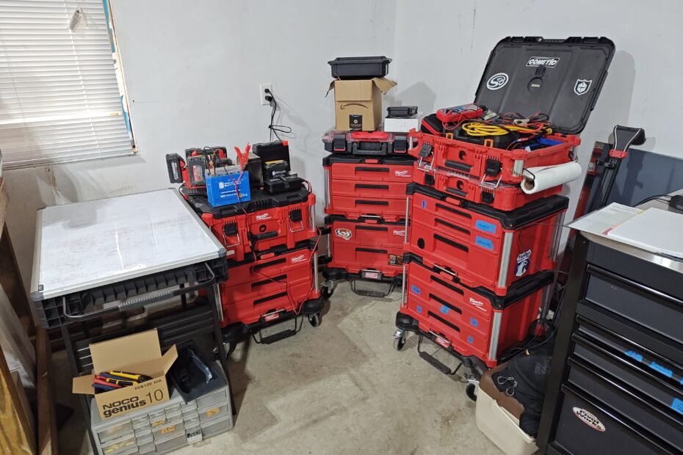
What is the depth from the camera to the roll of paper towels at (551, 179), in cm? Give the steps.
Edges: (520, 184), (581, 166)
Physical span across the view ≈ 24.8 cm
Span in the image = sqrt((581 - 520)^2 + (184 - 166)^2) = 64 px
Focal length ≈ 450 px
Depth = focal length * physical span / span in the image = 450 * 24.8 / 64 = 174.4 cm
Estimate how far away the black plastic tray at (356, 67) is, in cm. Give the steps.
Edges: (327, 63), (391, 61)
Physical span across the view ≈ 35.1 cm
Span in the image = sqrt((391 - 327)^2 + (63 - 61)^2) = 64 px
Depth = focal length * physical span / span in the image = 450 * 35.1 / 64 = 246.8 cm
